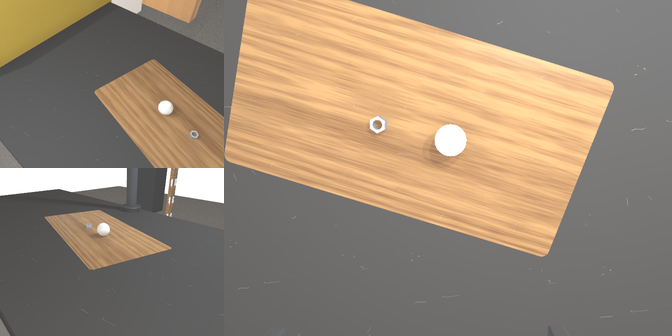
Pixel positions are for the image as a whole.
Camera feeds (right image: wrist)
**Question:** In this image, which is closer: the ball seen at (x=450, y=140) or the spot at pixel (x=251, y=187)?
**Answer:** the ball seen at (x=450, y=140)

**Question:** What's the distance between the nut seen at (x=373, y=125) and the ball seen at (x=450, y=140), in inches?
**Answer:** about 4.2 inches

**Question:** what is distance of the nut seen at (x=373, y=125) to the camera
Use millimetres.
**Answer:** about 405 millimetres

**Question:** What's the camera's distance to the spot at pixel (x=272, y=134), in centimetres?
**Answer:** about 42.2 centimetres

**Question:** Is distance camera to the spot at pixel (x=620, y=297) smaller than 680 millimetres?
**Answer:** yes

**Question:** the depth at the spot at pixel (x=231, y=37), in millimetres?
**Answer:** about 401 millimetres

